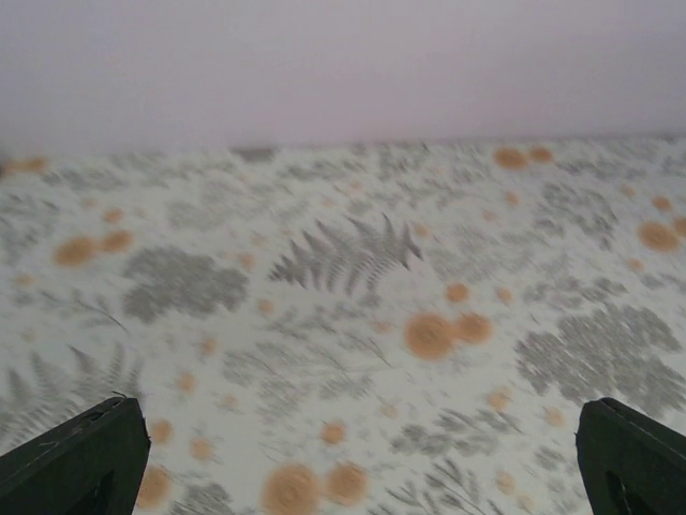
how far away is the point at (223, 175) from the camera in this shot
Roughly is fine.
approximately 542mm
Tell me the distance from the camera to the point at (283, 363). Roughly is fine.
approximately 403mm
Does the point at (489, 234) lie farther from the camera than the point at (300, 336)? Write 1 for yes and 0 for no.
1
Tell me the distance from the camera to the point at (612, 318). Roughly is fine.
approximately 425mm
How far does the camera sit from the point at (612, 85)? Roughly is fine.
approximately 516mm
